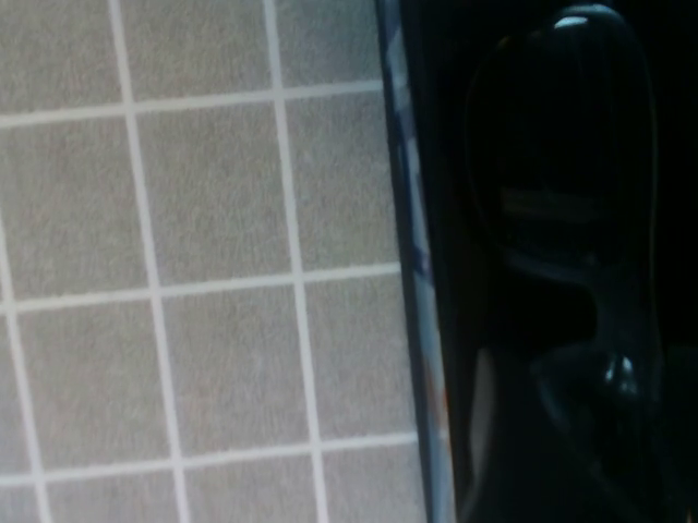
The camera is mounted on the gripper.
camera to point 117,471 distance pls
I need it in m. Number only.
0.188
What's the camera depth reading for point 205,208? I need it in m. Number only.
0.179
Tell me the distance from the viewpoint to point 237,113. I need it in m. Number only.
0.176
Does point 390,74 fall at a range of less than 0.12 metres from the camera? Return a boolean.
False
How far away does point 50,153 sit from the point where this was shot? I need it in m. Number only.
0.176
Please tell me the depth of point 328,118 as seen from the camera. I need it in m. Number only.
0.176
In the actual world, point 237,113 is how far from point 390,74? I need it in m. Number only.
0.042
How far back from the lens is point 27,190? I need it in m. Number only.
0.178
